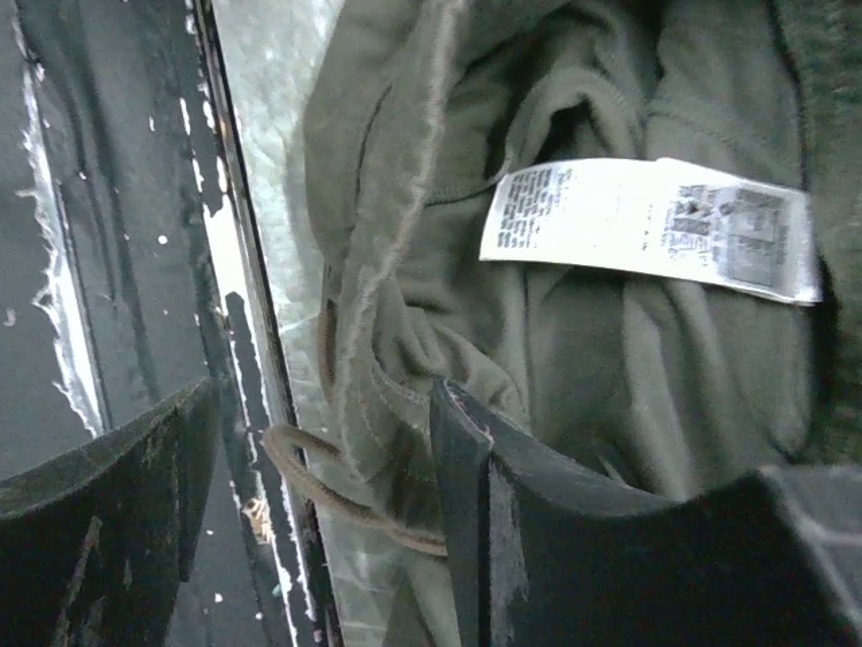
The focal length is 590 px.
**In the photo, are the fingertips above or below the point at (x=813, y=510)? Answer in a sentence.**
In the photo, the fingertips are above the point at (x=813, y=510).

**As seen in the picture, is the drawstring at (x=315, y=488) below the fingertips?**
Yes.

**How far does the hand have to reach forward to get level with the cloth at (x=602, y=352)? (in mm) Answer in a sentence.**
The fingertips would draw even with the cloth at (x=602, y=352) after a forward move of 30 mm.

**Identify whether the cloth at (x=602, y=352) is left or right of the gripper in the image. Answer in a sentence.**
The cloth at (x=602, y=352) lies to the gripper's right.

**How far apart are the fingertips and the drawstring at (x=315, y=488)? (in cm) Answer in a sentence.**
The drawstring at (x=315, y=488) sits 6.8 cm from the gripper's fingertips.

